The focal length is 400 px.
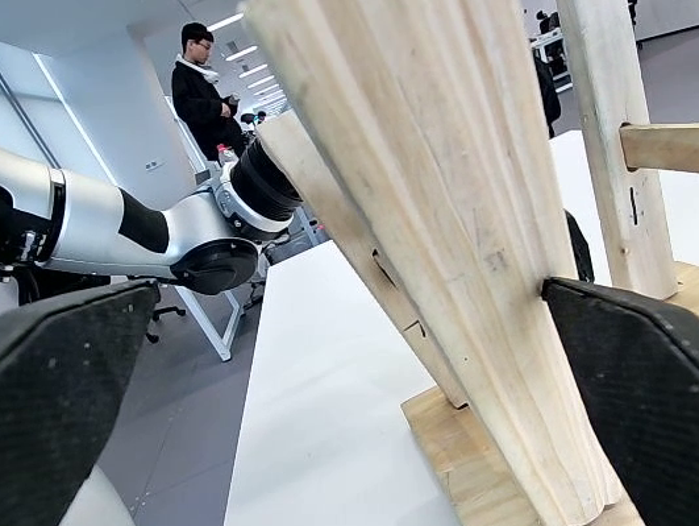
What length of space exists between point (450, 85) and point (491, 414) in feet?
0.290

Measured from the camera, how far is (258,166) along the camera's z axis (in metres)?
0.300

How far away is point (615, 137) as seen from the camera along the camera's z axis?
25.9 centimetres

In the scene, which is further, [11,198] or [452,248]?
[11,198]

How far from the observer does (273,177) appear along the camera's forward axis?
0.298m

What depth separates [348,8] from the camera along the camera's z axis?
0.228 ft

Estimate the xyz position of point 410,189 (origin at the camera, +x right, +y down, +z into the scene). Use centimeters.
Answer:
(1.3, -1.6, 8.5)

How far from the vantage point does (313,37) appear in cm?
6.9

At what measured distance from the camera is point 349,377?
39.9 cm

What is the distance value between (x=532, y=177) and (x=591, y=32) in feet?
0.692

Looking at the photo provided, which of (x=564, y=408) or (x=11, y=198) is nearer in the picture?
(x=564, y=408)

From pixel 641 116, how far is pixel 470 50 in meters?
0.247

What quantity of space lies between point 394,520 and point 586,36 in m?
0.312

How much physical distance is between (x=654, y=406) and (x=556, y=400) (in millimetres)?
59

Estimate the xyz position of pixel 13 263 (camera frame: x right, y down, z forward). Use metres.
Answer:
(-0.213, 0.000, 0.250)

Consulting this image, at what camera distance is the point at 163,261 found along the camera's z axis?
30.7cm

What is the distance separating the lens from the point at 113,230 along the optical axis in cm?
27.8

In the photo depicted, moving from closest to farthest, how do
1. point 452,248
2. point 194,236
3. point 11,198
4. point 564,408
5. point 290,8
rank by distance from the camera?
point 290,8, point 452,248, point 564,408, point 11,198, point 194,236

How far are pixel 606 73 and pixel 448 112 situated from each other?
0.230 m

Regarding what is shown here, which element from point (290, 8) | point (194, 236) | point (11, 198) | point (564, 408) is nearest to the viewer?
point (290, 8)

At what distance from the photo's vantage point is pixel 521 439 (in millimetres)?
124

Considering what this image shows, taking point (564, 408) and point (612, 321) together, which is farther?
point (564, 408)

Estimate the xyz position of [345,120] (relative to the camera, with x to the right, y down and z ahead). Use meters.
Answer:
(-0.001, -0.027, 0.076)
